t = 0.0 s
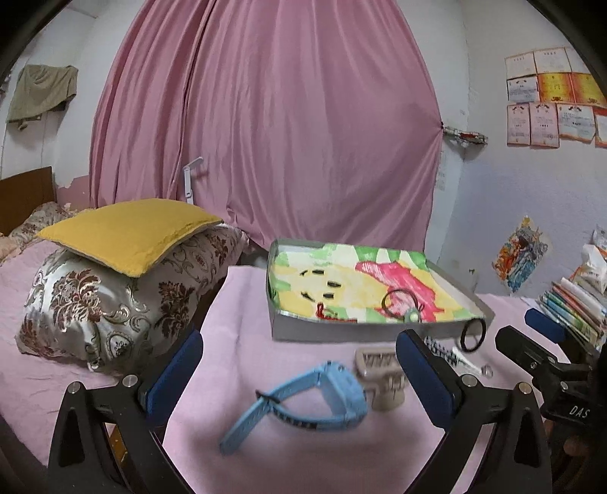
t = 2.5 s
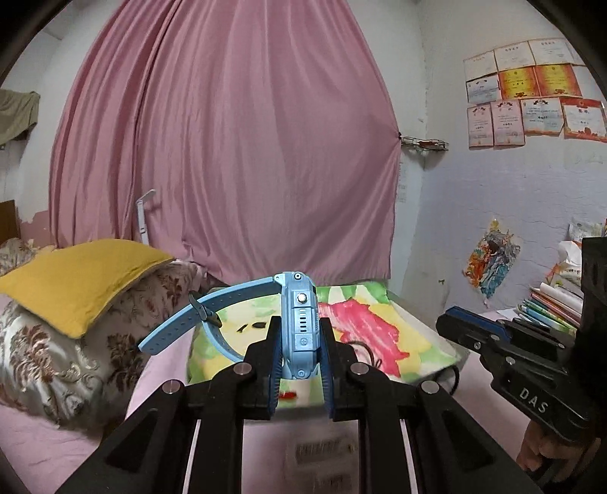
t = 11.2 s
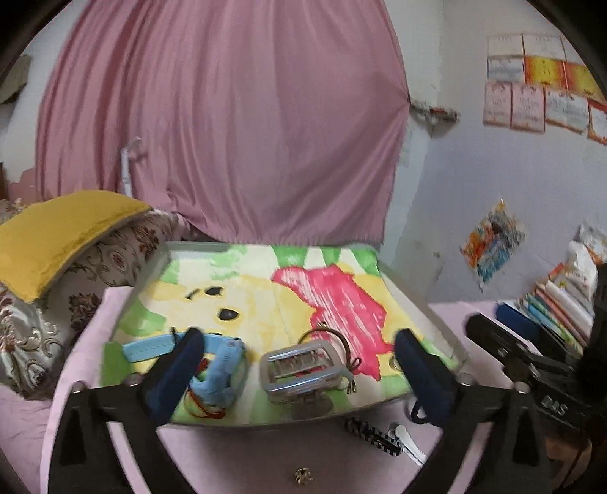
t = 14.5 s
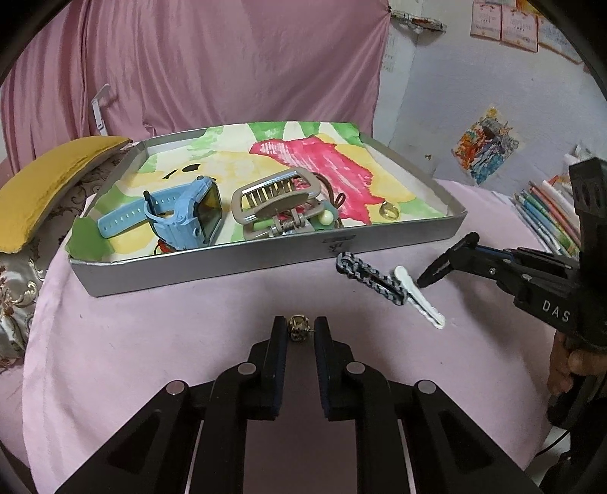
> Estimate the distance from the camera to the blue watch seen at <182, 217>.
125 mm
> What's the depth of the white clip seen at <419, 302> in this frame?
152 mm
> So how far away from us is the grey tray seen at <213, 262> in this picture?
129 mm
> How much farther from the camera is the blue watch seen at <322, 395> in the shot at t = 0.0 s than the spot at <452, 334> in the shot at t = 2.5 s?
42 mm
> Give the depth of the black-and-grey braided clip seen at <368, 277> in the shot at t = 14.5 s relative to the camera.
155 mm
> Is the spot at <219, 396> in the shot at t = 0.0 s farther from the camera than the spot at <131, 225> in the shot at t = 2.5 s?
No
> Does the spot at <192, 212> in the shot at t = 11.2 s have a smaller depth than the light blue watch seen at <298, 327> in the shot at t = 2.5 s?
No
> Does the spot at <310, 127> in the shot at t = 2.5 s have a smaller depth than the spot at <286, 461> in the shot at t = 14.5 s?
No
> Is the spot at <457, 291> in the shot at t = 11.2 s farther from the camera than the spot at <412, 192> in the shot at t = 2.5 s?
No
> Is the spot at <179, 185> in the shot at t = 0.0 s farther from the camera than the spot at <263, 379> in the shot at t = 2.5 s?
Yes
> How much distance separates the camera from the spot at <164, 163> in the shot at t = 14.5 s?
247 mm
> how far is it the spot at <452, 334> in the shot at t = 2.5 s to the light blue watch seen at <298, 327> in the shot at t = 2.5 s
114 mm
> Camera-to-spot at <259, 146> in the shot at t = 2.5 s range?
1123 mm
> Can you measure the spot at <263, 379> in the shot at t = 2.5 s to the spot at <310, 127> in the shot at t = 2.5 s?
1317 mm
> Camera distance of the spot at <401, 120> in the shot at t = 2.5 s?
1229 mm
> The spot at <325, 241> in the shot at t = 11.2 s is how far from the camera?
1388 mm
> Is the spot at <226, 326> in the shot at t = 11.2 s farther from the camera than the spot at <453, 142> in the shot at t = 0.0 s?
No
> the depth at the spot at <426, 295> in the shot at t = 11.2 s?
1240 mm
